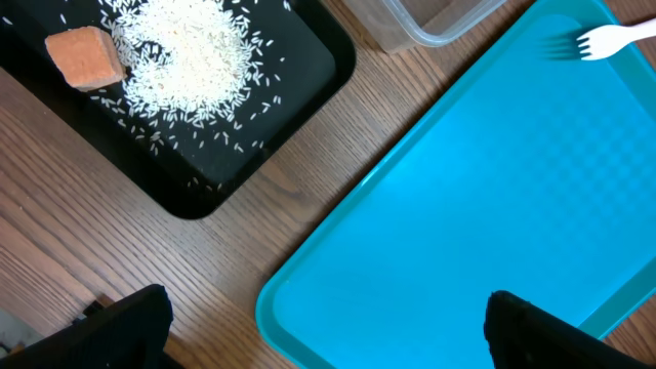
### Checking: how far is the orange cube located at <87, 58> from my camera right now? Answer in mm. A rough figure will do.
234 mm.

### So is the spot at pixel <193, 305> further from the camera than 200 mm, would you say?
Yes.

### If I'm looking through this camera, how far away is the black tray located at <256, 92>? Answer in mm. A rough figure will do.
273 mm.

